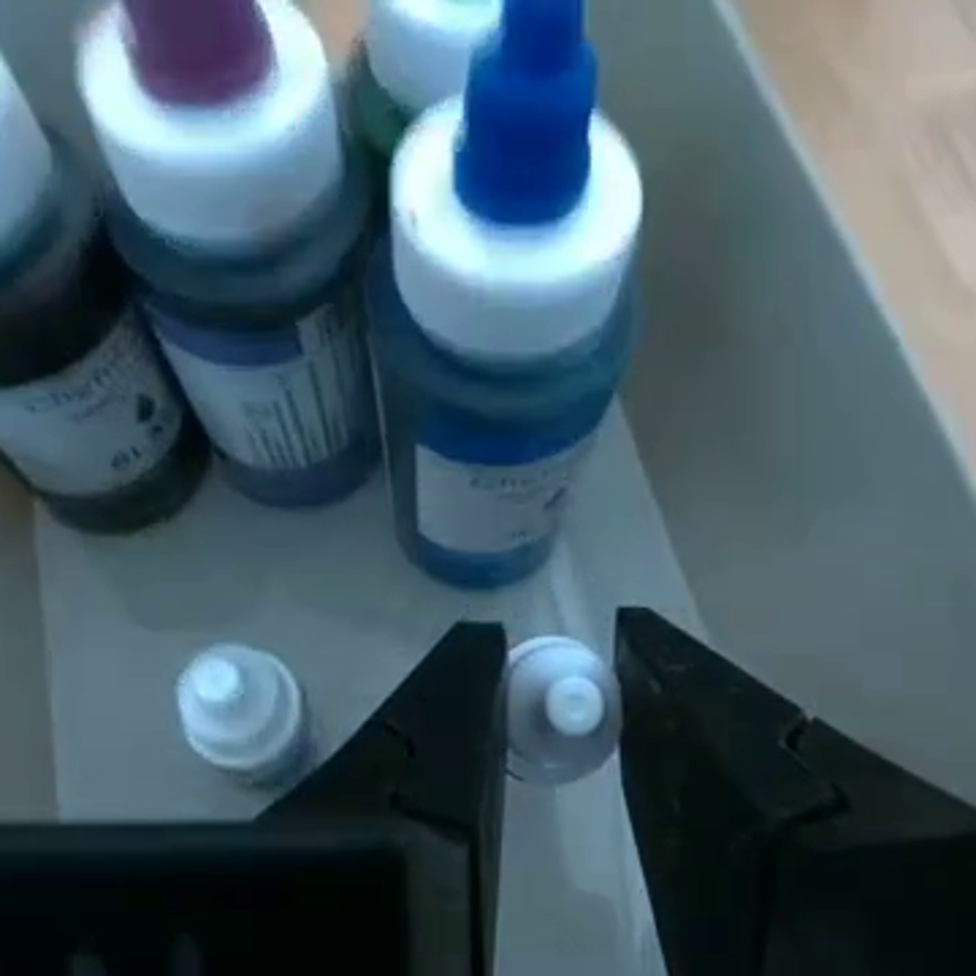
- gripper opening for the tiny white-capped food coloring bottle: 2.0 cm
